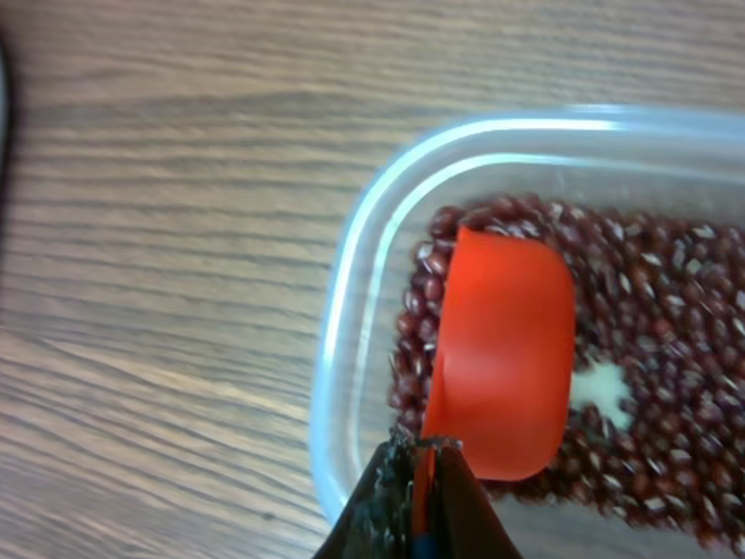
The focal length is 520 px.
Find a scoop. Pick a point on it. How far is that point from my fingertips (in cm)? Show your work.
Where the fingertips would meet: at (431, 472), depth ~ 9.5 cm
Scoop: at (505, 341), depth ~ 12.1 cm
Forward = object depth - fingertip depth = 12.1 - 9.5 = 2.6 cm
Right of the fingertips ~ 1.7 cm
Down from the fingertips ~ -2.1 cm
Straight-line distance = sqrt(forward**2 + right**2 + down**2) = sqrt(2.6**2 + 1.7**2 + (-2.1)**2) = 3.7 cm
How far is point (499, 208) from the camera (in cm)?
15.1
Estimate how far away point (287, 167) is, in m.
0.200
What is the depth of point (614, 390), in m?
0.153
